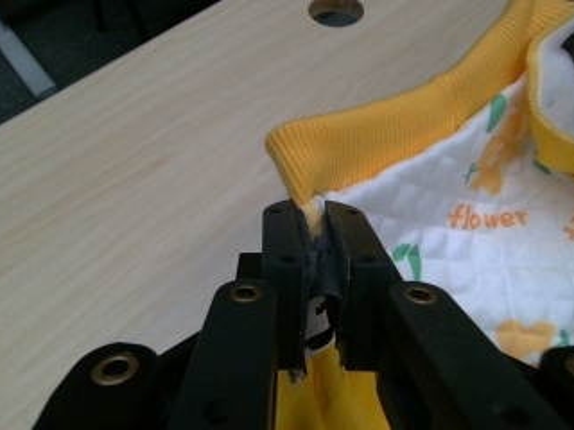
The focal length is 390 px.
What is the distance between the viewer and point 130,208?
252 millimetres

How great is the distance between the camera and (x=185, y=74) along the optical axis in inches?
12.31

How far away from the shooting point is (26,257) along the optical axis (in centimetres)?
23.5

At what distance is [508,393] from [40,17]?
5.676 feet

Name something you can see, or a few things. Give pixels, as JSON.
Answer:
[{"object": "yellow ribbed band", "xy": [400, 135]}]

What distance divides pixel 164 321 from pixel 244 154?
12.3 cm

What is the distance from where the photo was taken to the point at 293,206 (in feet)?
0.328

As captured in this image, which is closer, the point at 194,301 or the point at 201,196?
the point at 194,301

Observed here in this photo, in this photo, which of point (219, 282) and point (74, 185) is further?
point (74, 185)

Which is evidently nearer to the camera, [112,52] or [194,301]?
[194,301]

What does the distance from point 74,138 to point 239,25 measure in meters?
0.171

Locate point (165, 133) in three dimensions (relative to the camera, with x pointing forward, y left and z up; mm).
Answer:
(283, 89, 60)

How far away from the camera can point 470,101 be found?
0.113m

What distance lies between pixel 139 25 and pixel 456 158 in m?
1.087

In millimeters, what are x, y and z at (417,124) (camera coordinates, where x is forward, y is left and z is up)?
(106, -35, 24)

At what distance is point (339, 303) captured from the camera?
81 mm

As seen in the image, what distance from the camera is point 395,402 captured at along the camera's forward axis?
0.068 metres

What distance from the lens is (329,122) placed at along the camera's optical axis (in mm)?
97
